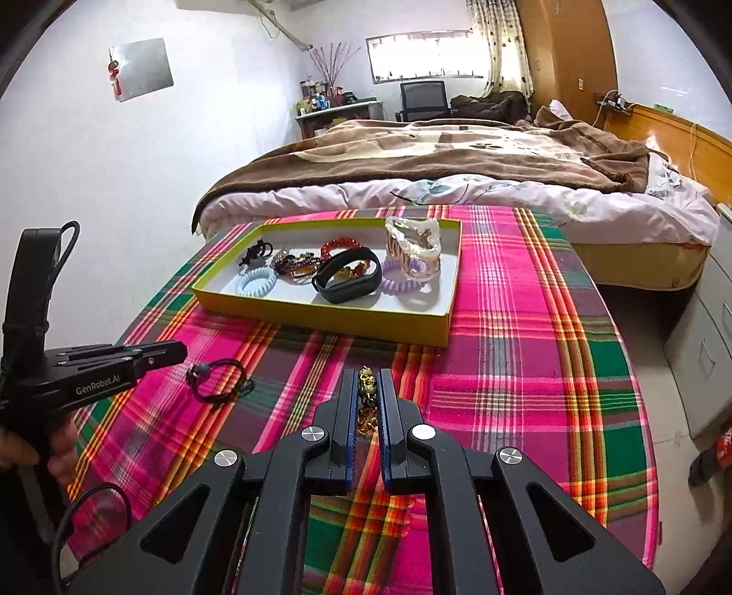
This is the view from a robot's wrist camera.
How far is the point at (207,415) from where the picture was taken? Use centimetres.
19.0 centimetres, roughly.
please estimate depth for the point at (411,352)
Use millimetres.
About 208 millimetres from the camera.
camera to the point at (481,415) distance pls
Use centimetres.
Estimated at 15.9 centimetres.
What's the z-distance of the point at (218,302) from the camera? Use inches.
Roughly 10.7 inches.
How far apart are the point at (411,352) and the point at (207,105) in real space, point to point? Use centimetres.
They're about 199.5 centimetres apart.
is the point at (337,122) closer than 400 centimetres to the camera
Yes.
